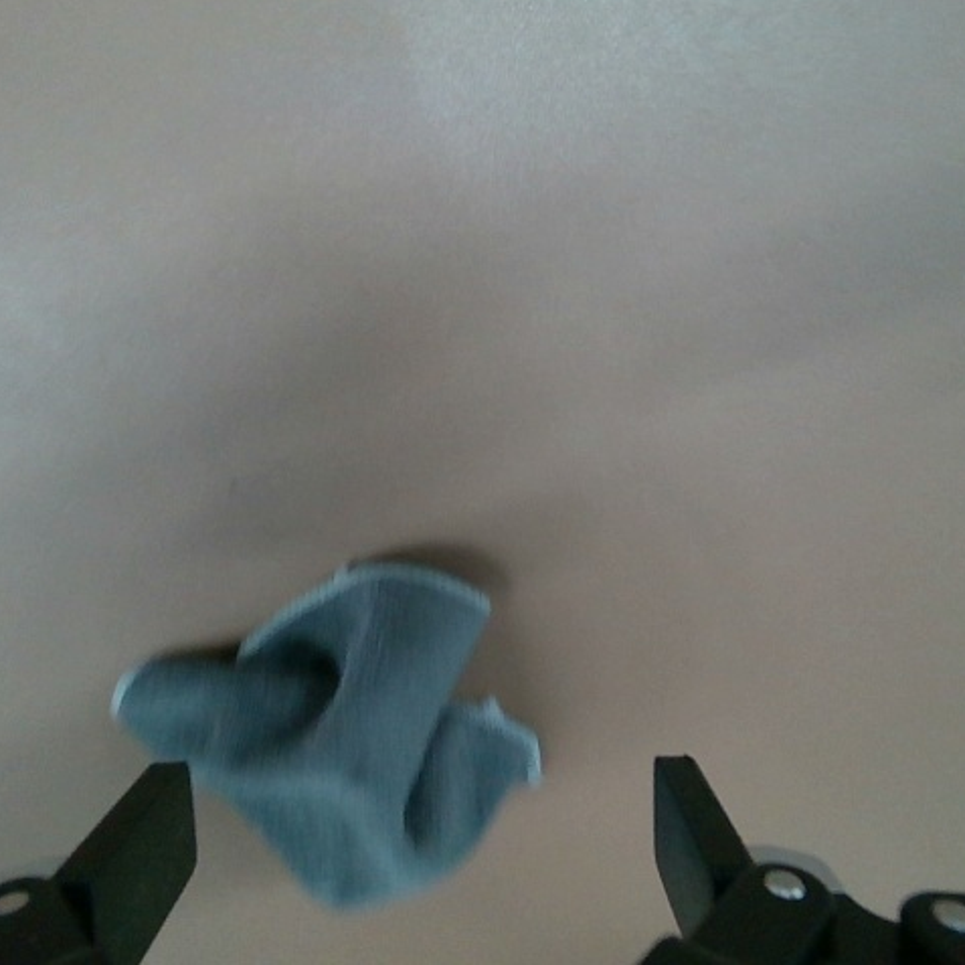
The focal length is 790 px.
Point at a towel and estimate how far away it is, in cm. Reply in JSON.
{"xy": [332, 737], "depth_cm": 29.3}
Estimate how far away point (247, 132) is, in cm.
26.0
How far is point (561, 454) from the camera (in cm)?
30.6
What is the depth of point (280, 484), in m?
0.314
